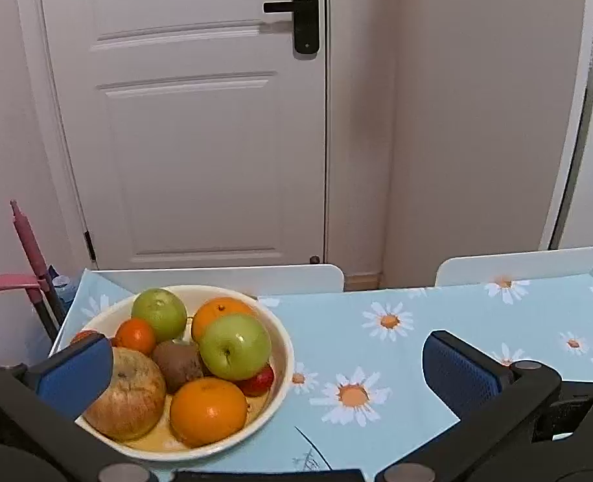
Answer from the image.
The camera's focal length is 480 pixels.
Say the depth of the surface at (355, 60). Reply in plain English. Estimated at 4.0 feet.
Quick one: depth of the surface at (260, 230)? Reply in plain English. Roughly 5.0 feet from the viewpoint.
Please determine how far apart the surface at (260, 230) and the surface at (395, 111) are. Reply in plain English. Around 1.8 feet.
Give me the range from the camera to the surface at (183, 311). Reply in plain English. Close to 1.4 feet.
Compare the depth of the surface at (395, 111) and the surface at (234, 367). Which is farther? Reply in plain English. The surface at (395, 111) lies farther out.
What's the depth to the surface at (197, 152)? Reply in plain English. 4.4 feet from the camera.
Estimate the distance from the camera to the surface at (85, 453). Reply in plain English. Roughly 0.2 feet from the viewpoint.
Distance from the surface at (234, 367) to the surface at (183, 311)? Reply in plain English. Straight line: 0.4 feet.
